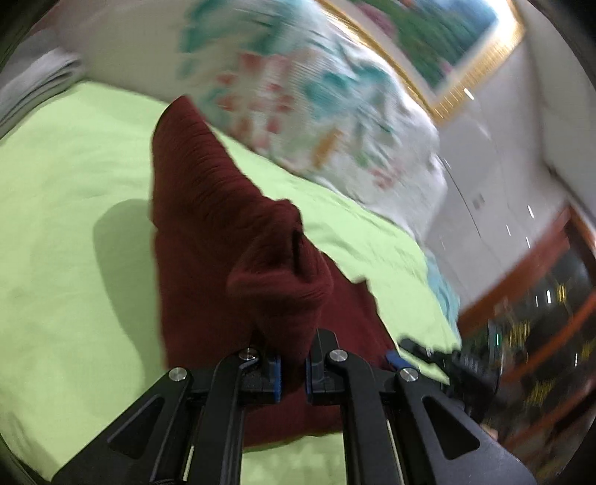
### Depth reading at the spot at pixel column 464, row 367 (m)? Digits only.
0.164

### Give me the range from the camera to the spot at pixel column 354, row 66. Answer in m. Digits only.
0.408

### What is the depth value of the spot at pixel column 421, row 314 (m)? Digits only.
0.544

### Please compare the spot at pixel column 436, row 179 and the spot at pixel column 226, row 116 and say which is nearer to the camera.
spot at pixel column 226, row 116

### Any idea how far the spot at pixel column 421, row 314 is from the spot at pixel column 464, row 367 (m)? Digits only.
0.421

